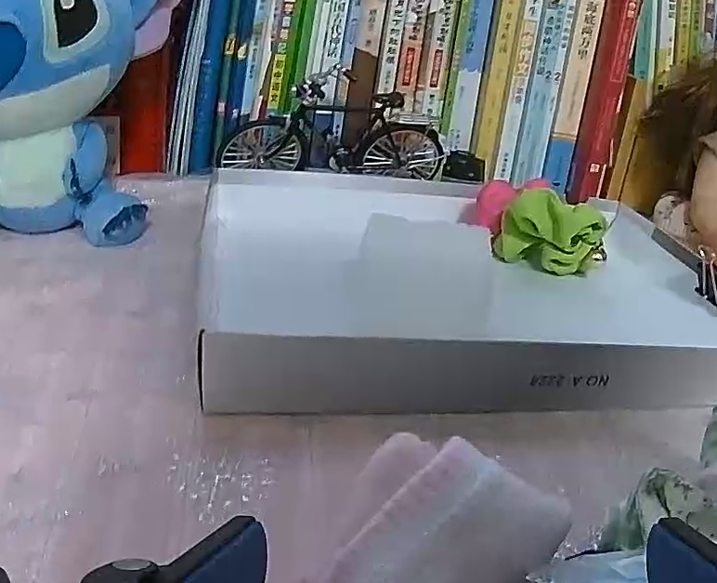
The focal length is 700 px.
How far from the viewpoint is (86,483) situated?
0.221m

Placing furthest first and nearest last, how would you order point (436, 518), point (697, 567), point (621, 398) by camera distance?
point (621, 398) → point (436, 518) → point (697, 567)

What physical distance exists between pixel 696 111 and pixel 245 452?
0.446m

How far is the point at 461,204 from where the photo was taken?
1.580 ft

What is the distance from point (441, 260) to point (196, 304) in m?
0.123

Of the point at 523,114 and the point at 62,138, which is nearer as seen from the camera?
the point at 62,138

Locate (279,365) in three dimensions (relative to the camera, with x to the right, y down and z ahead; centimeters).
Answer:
(-3.0, 2.7, 25.7)

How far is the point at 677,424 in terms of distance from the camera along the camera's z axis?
0.955 feet

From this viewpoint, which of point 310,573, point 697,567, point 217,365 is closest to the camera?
point 697,567

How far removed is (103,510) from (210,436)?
0.176ft

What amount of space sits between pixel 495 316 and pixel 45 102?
28.0cm

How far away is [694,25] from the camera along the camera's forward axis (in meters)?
0.579

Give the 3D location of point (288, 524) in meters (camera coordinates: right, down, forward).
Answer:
(-0.024, 0.075, 0.217)

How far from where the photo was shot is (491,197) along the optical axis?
0.440 m

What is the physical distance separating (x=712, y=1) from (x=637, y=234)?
295mm

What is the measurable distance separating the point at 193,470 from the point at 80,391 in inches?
2.68

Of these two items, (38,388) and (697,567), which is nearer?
(697,567)

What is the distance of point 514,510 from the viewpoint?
6.42 inches

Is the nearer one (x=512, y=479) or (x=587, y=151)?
(x=512, y=479)

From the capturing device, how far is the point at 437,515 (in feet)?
0.530

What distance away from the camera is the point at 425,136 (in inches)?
21.21

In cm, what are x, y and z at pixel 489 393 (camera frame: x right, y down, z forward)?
(5.3, 4.2, 27.8)

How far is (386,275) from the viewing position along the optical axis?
12.84 inches
